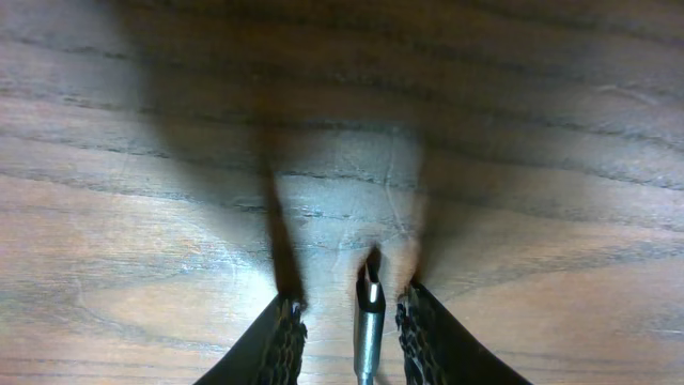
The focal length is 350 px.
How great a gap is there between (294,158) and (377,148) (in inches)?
0.59

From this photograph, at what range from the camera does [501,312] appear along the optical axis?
4.14 inches

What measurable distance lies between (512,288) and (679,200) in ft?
0.14

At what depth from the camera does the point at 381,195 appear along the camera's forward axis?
69 mm

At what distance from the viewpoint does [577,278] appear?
0.10 m

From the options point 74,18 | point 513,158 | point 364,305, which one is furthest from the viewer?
point 364,305

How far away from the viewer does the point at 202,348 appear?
0.11 meters

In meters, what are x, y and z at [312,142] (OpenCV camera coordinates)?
(-0.005, -0.008, 0.060)

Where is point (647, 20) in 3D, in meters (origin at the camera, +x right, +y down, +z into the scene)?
(0.044, -0.024, 0.049)

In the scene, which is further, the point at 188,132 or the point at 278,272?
the point at 278,272

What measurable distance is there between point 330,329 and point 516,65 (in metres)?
0.09

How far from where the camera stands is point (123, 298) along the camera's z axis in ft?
0.29

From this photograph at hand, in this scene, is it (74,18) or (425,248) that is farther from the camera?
(425,248)

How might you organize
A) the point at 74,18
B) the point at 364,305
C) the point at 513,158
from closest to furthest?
the point at 74,18
the point at 513,158
the point at 364,305

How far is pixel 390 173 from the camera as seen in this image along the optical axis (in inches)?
2.58

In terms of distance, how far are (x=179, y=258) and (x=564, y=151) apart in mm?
83

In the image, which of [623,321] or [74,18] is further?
[623,321]

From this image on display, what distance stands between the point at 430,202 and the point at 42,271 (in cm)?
8.9

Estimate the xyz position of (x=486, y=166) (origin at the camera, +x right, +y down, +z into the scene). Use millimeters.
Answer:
(28, -5, 66)

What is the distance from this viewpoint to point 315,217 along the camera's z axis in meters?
0.07

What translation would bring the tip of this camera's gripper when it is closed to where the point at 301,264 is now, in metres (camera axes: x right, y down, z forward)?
(-0.009, -0.017, -0.012)

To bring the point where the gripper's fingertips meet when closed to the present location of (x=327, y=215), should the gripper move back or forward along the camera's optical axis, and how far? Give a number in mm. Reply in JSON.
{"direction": "back", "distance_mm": 23}

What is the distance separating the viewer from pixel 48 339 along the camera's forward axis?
10.1 centimetres

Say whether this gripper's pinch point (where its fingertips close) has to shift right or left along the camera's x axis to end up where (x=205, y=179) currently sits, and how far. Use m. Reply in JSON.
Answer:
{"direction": "left", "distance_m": 0.024}

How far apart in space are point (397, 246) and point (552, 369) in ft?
0.37

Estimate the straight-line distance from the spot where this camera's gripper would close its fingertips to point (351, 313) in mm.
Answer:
6

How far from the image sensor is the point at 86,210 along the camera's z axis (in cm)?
6.7
